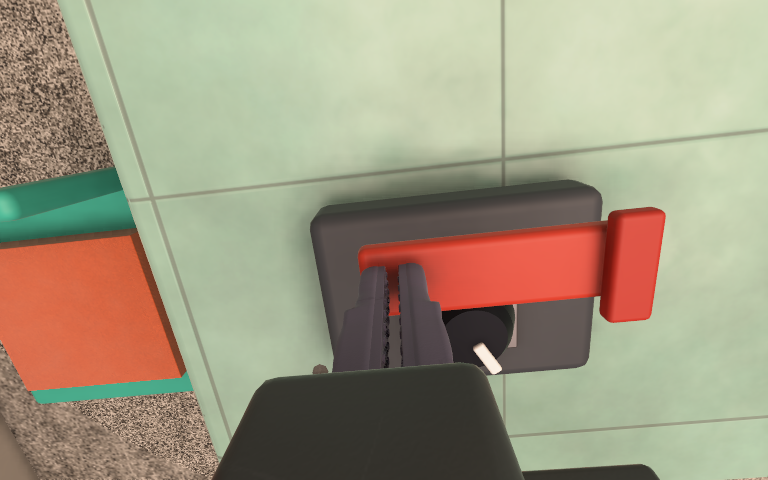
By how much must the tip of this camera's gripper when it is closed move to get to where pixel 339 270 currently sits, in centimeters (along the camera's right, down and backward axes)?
(-3.9, 0.4, -10.9)

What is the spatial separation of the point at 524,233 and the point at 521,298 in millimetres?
31

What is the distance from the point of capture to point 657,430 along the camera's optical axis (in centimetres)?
38.9

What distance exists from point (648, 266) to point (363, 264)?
12.2 centimetres

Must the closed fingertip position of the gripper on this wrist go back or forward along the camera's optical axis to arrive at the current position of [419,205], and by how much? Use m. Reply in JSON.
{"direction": "forward", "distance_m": 0.100}

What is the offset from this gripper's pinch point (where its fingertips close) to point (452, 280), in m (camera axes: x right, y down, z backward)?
(0.027, 0.000, 0.000)

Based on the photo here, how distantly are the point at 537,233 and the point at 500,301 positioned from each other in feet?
0.118

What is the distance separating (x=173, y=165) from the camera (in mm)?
301

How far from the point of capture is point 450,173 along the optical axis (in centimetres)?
30.1

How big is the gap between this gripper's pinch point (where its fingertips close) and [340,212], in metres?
0.118

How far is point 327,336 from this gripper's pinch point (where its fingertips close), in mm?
210

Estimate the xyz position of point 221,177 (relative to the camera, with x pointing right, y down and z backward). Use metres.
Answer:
(-0.137, -0.053, -0.304)

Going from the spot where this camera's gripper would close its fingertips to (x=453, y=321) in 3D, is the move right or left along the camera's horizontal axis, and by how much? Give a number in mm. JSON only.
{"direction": "right", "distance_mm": 40}

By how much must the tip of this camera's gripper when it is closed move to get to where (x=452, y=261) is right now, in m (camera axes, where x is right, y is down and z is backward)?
(0.027, -0.009, 0.004)

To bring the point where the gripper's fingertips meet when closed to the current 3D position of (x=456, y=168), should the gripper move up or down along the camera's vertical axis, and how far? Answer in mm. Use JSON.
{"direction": "up", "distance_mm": 79}

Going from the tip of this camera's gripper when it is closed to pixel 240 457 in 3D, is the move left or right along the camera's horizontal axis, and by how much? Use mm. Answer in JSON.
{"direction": "left", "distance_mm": 19}

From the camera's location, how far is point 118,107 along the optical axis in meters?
0.286

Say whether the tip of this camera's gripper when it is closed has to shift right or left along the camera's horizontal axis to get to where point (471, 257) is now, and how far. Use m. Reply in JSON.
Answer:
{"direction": "right", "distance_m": 0.035}

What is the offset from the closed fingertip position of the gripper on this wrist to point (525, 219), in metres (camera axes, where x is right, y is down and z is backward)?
(0.098, -0.034, -0.094)

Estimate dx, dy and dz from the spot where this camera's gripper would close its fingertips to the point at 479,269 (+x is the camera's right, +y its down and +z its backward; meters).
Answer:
(0.039, -0.006, 0.002)
